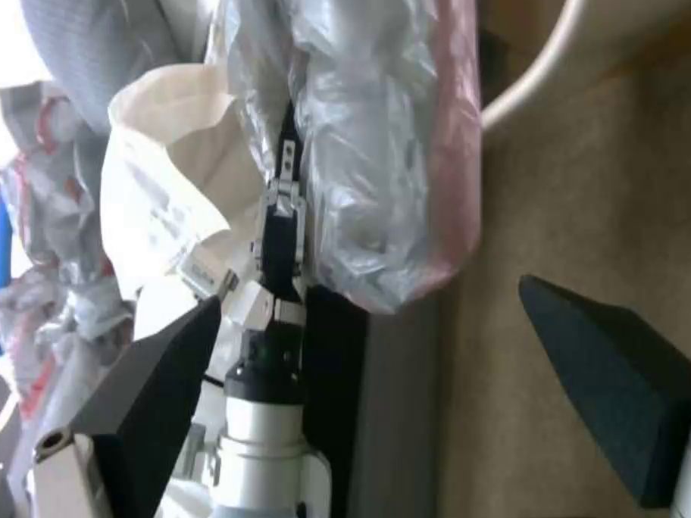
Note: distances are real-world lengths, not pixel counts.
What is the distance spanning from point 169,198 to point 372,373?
1.328ft

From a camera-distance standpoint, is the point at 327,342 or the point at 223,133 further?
the point at 327,342

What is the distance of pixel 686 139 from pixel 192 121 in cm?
61.4

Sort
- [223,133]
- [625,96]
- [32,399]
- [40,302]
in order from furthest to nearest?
1. [40,302]
2. [32,399]
3. [625,96]
4. [223,133]

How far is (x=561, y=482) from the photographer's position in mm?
543

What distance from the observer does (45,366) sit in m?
0.668

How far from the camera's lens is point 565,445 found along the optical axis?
0.544 m

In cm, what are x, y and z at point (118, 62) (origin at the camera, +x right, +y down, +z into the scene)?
(-36.8, -23.9, 58.9)

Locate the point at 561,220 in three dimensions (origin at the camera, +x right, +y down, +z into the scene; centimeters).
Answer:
(34.7, -4.6, 59.2)

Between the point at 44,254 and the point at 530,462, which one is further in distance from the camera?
the point at 44,254

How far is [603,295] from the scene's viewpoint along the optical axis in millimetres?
525

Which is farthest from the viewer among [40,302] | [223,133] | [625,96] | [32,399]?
[40,302]

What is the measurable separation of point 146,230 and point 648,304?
2.112ft

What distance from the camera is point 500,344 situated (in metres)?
0.660

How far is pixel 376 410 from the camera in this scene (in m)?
0.671

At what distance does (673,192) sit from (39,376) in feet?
3.404

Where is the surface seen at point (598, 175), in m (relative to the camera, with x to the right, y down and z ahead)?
(0.381, -0.094, 0.552)

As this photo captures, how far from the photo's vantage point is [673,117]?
485 millimetres

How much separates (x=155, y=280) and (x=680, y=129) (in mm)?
703

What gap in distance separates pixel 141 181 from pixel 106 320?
1.145 feet

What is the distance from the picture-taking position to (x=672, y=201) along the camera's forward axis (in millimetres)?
473

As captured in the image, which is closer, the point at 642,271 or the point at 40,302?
the point at 642,271

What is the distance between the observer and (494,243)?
27.45 inches
